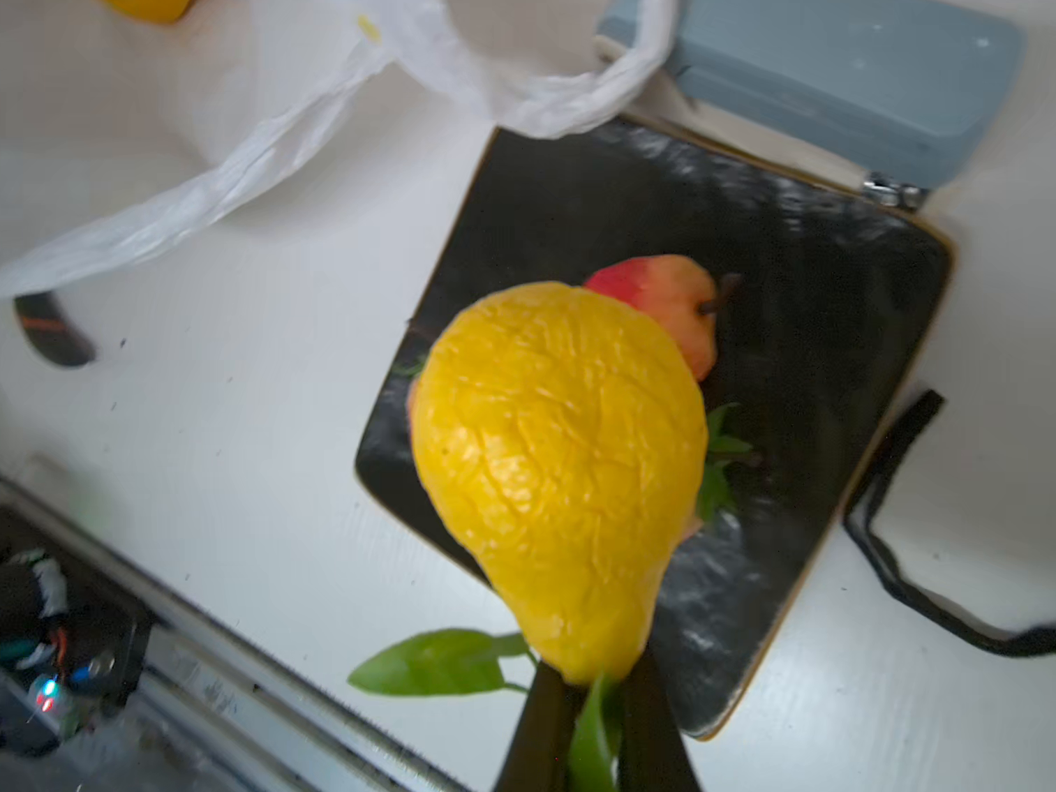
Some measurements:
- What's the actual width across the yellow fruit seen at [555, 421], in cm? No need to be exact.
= 5
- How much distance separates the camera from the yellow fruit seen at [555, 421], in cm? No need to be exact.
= 7
